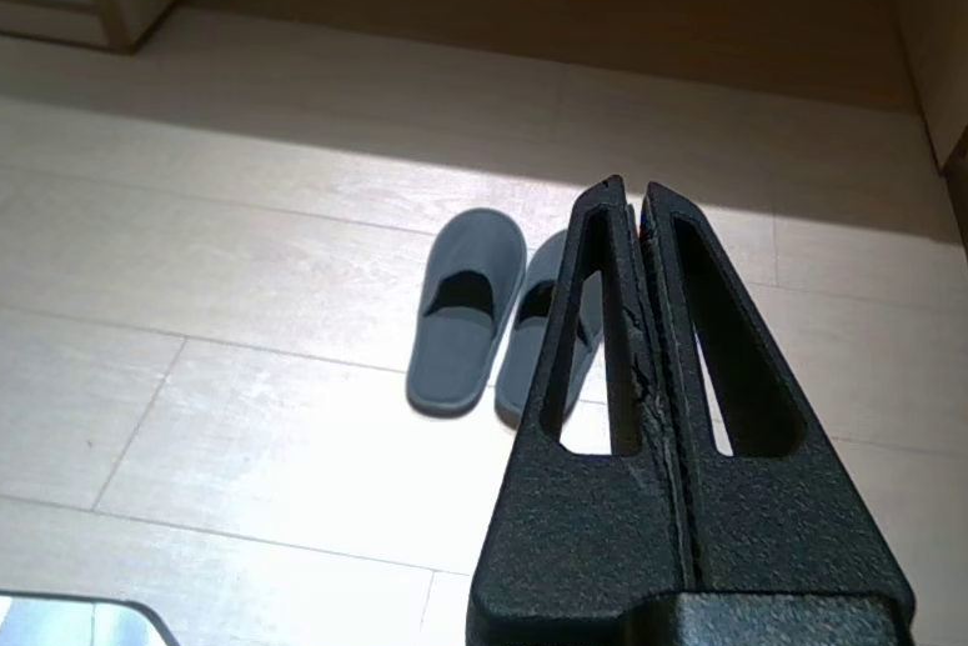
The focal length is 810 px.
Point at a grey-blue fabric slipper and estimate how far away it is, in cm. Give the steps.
Location: (477, 249)
Edge pixels: (421, 298), (503, 326)
Apparent size = sqrt((503 - 421)^2 + (326 - 298)^2) = 87 px
Actual size: about 9.5 cm
Depth = focal length * actual size / apparent size = 810 * 9.5 / 87 = 88.4 cm
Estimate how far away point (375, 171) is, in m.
1.043
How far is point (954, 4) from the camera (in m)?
1.159
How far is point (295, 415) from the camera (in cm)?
80.6
